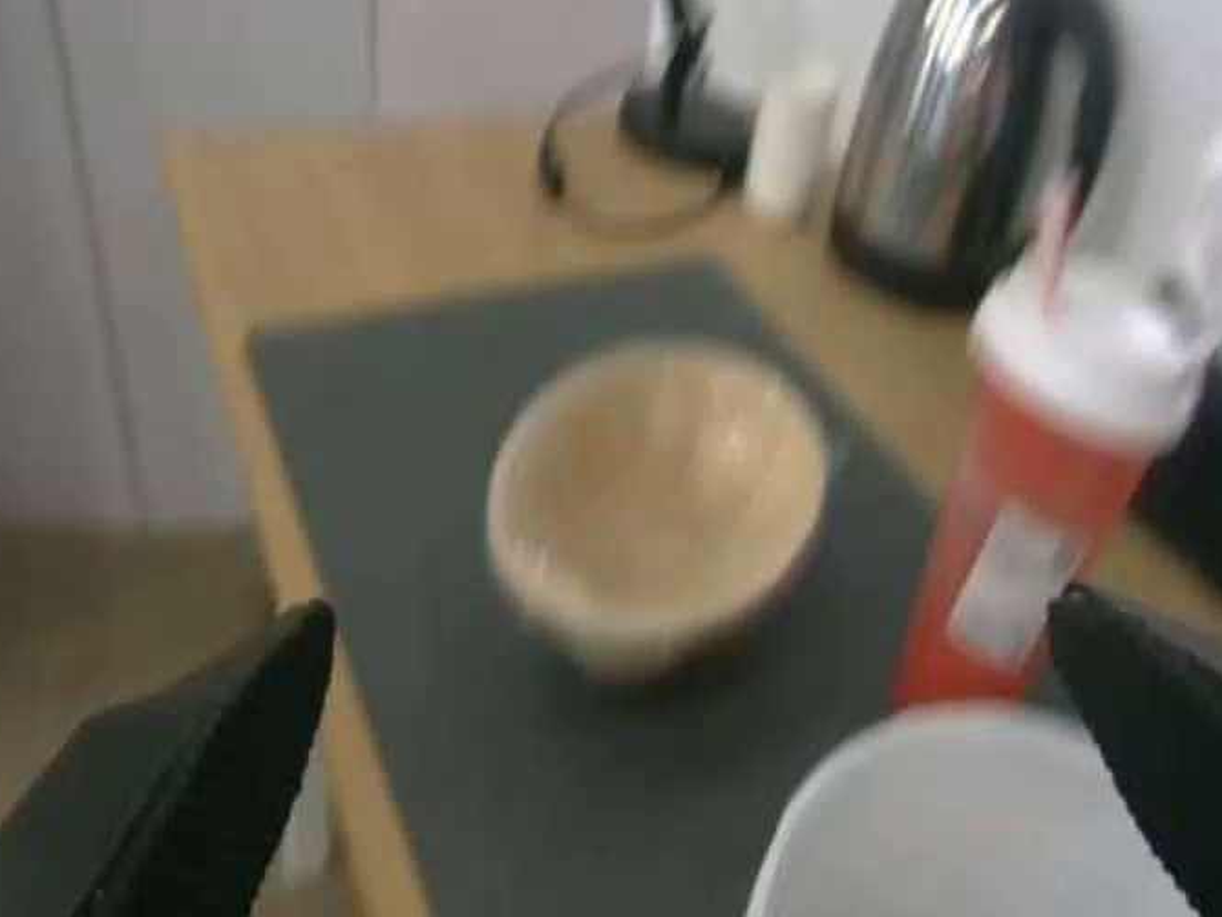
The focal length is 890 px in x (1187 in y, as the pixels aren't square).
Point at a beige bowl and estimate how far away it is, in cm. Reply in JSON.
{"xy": [660, 475], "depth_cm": 53.2}
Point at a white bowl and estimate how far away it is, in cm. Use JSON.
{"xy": [959, 877], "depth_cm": 37.1}
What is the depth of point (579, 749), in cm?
43.4
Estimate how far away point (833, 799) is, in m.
0.330
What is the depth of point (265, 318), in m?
0.615
